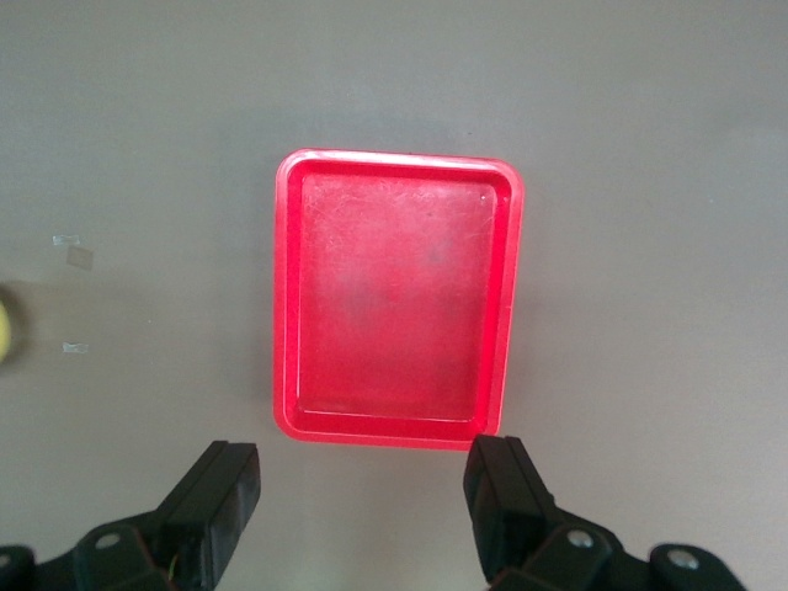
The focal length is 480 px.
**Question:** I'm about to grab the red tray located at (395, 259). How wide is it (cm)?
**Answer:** 26.5

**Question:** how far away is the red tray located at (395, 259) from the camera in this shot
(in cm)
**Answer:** 55.2

